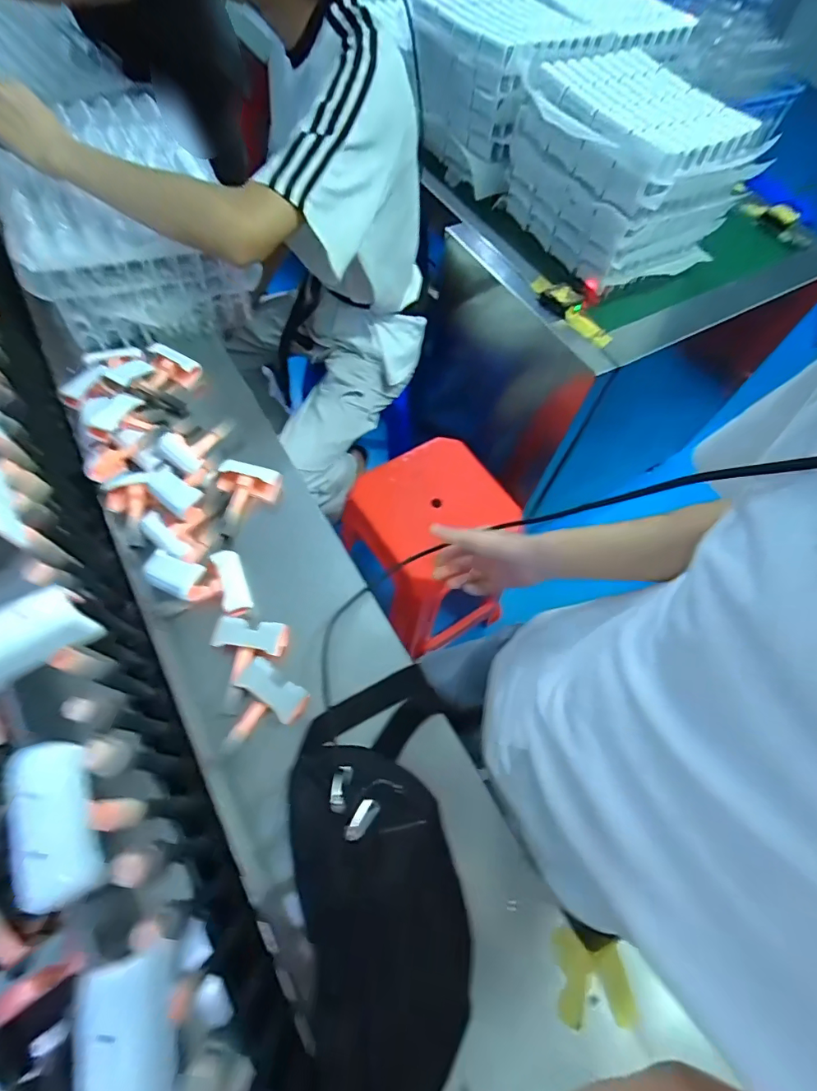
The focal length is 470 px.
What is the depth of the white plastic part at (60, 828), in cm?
25.3
